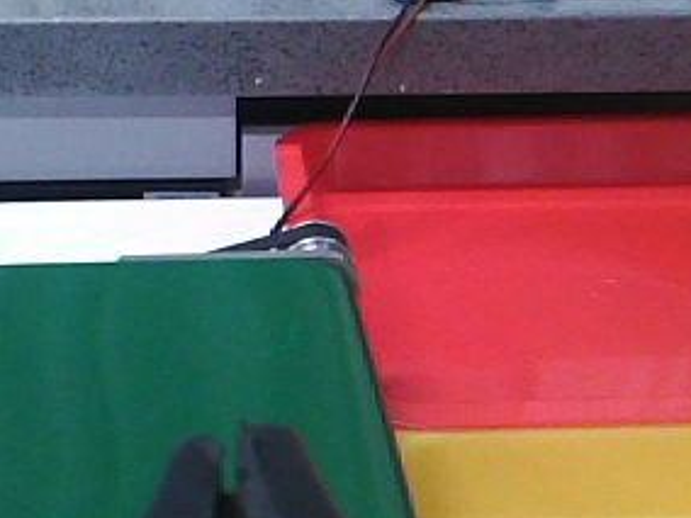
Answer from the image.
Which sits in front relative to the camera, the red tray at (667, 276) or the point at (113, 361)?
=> The point at (113, 361) sits closer.
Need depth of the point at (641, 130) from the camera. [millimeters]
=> I'd estimate 590 millimeters.
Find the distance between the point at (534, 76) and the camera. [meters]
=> Looks like 0.563 meters.
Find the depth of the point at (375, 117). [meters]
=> Looks like 0.580 meters.
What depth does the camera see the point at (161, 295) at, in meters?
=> About 0.366 meters from the camera.
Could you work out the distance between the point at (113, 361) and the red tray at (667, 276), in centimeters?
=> Looks like 28.1 centimeters.
